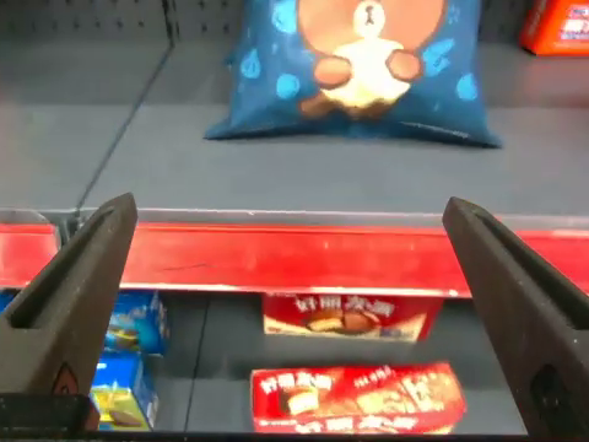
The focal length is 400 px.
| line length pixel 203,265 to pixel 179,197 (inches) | 1.8 |
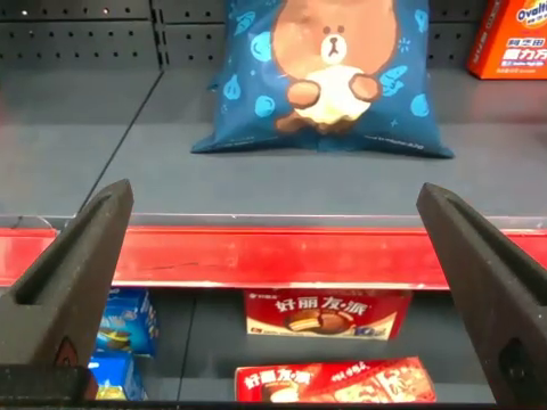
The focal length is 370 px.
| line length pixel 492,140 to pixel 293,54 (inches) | 7.8 |
